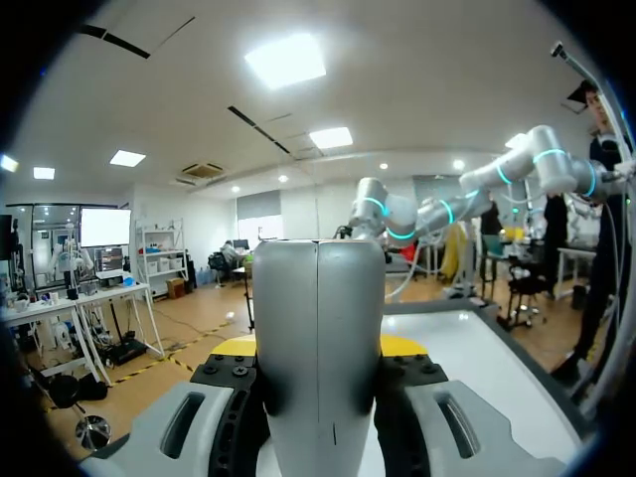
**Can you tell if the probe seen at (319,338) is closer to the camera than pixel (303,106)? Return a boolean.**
True

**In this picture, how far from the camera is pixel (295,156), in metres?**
3.744 m

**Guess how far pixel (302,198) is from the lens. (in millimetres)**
5173 mm

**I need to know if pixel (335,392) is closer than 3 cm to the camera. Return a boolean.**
False

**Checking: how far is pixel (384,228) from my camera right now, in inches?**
25.2 in

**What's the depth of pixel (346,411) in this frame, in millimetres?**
69 mm

